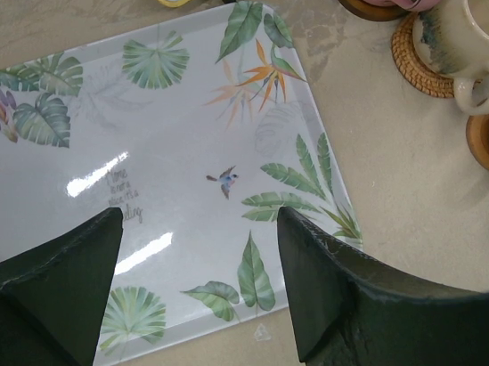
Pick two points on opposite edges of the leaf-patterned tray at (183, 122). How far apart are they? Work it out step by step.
True size ~ 31.0 cm
Opposite edges: (76, 48), (172, 343)
Size in the image = sqrt((172 - 76)**2 + (343 - 48)**2) = 310 px
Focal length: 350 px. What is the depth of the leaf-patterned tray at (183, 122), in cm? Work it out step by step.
Distance from the camera = focal length * true size / size in the image = 350 * 31.0 / 310 = 35.0 cm
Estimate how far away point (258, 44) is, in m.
0.373
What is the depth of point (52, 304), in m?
0.084
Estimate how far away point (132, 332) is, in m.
0.332
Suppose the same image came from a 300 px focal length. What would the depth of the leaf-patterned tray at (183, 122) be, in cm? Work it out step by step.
Distance from the camera = focal length * true size / size in the image = 300 * 31.0 / 310 = 30.0 cm
